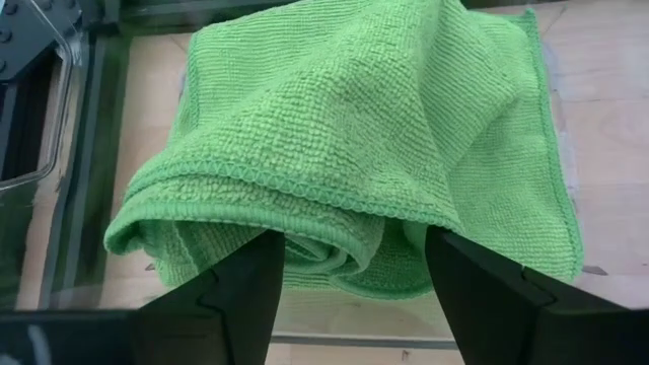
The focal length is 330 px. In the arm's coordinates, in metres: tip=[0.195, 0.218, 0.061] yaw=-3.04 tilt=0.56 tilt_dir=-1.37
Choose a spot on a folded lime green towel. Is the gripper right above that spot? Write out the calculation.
Folded lime green towel: at (354, 142)
Where the gripper would land: (357, 243)
Offset right in the image ≈ -0.001 m
Offset up in the image ≈ 0.027 m
Image right, in the arm's axes = (cos(yaw), sin(yaw)) = (cos(-3.04), sin(-3.04)) = (-0.995, -0.101)
Image up, in the arm's axes = (-sin(yaw), cos(yaw)) = (0.101, -0.995)
Move = offset right × image right + offset up × image up = -0.001 × (-0.995, -0.101) + 0.027 × (0.101, -0.995) = (0.004, -0.027) m
Target = tip + move = (0.195, 0.218) + (0.004, -0.027) = (0.199, 0.191) m
Length of the move = √(0.004² + (-0.027)²) = 0.027 m
Lined up (within 0.02 m)? 0.027 ≥ 0.02, so no
